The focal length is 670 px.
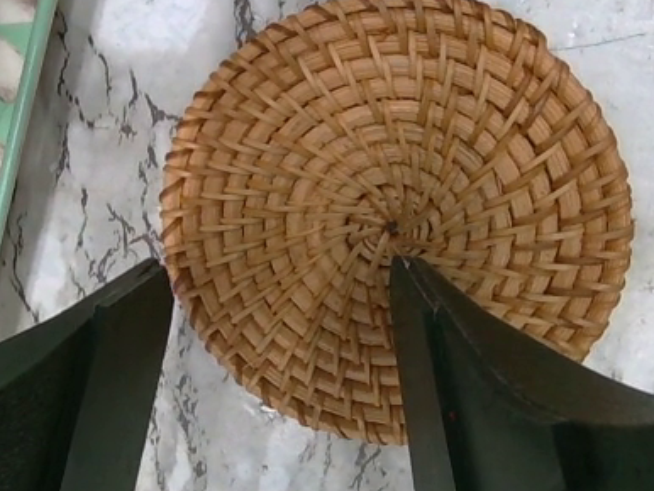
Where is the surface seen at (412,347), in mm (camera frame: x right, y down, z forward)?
(16, 19, 125)

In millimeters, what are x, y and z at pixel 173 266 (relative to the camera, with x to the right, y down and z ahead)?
(-36, 5, 157)

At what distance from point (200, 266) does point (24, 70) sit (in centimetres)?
6.4

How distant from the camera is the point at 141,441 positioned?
12.6 centimetres

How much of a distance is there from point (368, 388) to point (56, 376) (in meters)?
0.090

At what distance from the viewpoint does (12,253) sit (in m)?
0.175

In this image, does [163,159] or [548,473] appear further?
[163,159]

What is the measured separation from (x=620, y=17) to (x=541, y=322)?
0.223 feet

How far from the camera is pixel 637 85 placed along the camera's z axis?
141 mm

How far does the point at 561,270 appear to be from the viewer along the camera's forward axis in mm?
147

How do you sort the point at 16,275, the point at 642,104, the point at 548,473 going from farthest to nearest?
the point at 16,275 → the point at 642,104 → the point at 548,473

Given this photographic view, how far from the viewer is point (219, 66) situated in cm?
15.3

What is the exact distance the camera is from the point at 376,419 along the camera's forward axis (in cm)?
16.0

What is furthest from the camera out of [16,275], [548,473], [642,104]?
[16,275]

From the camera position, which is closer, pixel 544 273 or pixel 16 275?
pixel 544 273

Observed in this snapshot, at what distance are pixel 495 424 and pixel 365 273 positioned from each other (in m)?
0.084

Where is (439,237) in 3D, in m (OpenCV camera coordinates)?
(0.025, -0.002, 0.151)

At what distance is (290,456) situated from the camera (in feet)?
0.588

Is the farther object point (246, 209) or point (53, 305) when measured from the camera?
point (53, 305)

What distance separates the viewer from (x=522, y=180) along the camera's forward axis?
0.468 ft

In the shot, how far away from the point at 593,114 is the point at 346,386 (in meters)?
0.083

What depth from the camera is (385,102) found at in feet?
0.470

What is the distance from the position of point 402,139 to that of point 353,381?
59 mm
